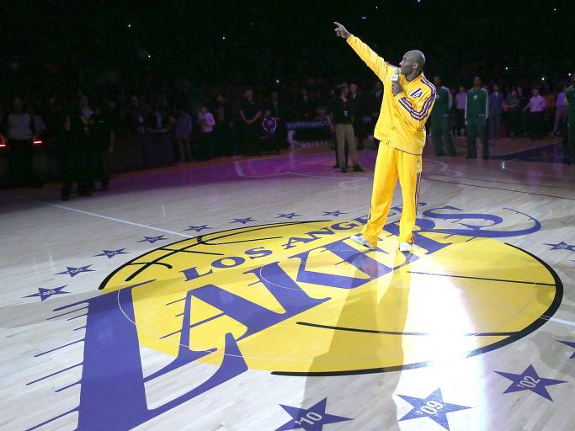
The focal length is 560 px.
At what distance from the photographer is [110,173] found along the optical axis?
11.5 metres

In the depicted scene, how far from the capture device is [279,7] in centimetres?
2055

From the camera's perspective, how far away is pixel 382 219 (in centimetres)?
520

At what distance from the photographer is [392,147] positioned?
4.98 metres

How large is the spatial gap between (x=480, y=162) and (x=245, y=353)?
357 inches

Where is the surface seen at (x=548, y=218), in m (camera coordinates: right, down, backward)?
(2.96, 0.03, -6.42)

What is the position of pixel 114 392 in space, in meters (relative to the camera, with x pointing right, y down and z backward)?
(-0.90, 0.92, -2.93)

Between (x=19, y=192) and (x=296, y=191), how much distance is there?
4.80m

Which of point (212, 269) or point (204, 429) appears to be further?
point (212, 269)

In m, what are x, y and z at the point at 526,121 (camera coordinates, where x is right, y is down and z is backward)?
(6.66, -2.62, -15.77)

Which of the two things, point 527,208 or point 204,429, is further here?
point 527,208

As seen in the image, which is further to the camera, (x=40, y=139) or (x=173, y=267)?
(x=40, y=139)

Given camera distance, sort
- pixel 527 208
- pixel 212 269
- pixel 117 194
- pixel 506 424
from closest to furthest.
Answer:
1. pixel 506 424
2. pixel 212 269
3. pixel 527 208
4. pixel 117 194

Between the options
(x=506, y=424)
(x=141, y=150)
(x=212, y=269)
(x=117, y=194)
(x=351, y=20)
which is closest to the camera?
(x=506, y=424)

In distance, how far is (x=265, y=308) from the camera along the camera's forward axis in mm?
3985

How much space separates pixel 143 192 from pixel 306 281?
5.37m

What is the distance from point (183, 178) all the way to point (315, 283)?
6647 mm

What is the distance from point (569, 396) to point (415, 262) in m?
2.21

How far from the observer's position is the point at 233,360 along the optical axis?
3.25 m

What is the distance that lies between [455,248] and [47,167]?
314 inches

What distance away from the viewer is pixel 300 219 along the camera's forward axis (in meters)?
6.70

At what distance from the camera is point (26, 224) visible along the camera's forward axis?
23.3 feet

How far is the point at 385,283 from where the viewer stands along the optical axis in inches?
174
